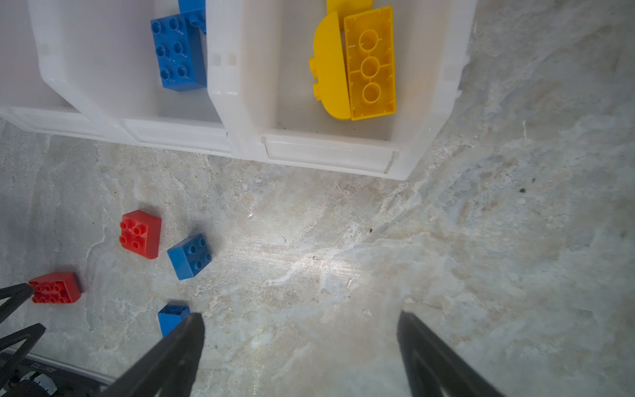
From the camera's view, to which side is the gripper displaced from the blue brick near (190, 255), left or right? right
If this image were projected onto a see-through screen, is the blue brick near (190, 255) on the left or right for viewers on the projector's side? left
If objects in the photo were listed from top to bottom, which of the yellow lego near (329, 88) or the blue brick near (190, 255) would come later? the blue brick
